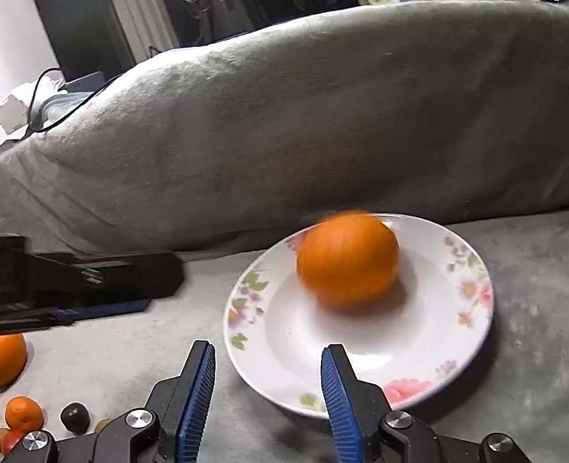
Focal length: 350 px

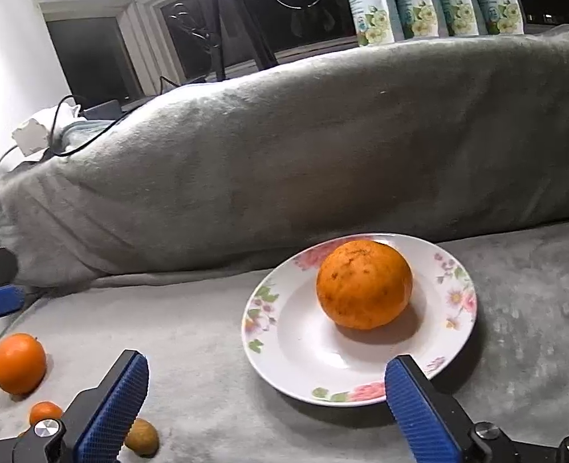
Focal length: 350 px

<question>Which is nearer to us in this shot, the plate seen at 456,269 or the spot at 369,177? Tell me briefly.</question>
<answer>the plate seen at 456,269</answer>
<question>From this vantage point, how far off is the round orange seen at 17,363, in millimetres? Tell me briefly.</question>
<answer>Somewhere near 279 mm.</answer>
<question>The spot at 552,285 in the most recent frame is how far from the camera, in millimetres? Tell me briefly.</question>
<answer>Roughly 233 mm.</answer>
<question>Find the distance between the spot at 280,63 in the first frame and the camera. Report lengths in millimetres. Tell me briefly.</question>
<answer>Looks like 246 mm.</answer>
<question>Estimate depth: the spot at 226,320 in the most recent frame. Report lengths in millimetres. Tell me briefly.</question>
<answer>I'd say 321 mm.</answer>
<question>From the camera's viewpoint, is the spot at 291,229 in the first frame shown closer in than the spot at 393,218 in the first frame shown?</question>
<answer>no</answer>
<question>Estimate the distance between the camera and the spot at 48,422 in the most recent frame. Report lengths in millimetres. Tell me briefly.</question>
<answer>I'd estimate 62 mm.</answer>
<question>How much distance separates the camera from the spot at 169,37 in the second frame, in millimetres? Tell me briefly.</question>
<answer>Around 989 mm.</answer>
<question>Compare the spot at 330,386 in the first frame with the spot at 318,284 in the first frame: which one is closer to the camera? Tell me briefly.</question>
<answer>Closer: the spot at 330,386 in the first frame</answer>
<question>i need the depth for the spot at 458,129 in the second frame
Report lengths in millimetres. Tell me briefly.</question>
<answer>Roughly 279 mm from the viewpoint.</answer>
